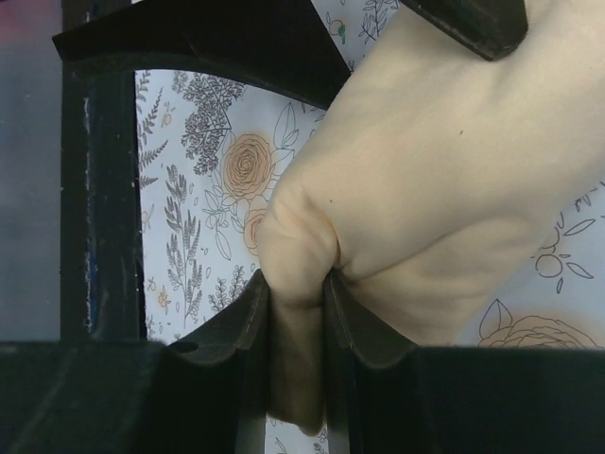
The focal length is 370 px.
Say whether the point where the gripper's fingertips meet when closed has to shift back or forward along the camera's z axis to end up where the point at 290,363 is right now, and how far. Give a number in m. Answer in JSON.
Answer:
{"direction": "back", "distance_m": 0.030}

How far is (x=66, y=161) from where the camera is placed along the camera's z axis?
0.356m

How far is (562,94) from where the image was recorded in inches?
3.51

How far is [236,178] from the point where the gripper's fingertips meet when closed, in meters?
0.097

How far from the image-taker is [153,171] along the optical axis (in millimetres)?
271

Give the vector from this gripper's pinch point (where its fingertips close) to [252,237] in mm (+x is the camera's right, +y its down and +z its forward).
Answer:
(-27, -15, 62)

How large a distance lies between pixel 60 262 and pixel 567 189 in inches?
15.45

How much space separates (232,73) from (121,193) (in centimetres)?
19.3

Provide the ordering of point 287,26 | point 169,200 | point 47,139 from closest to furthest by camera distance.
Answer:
point 287,26 < point 169,200 < point 47,139

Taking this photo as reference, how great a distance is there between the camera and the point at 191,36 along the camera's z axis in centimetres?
13.9

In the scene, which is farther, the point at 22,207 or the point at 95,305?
the point at 22,207

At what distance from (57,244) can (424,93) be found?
37.2 centimetres

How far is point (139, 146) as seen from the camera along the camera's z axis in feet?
0.937

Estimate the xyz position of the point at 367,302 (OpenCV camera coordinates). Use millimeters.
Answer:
(23, 26, 135)

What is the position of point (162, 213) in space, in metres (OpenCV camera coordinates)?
(-0.100, -0.013, 0.262)

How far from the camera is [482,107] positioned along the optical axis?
0.320ft

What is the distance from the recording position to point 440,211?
107 mm

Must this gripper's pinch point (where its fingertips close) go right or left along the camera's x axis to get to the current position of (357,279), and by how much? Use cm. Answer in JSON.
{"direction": "right", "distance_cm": 2.1}

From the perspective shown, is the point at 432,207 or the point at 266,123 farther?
the point at 266,123

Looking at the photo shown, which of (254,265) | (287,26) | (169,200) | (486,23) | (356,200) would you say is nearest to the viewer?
(486,23)

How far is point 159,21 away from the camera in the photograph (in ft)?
0.444

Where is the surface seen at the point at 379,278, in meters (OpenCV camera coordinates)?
(0.027, 0.017, 0.131)

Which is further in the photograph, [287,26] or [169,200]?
[169,200]

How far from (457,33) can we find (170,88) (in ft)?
0.746

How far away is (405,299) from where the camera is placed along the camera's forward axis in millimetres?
130

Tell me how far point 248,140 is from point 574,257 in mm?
169

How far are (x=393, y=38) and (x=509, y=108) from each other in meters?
0.046
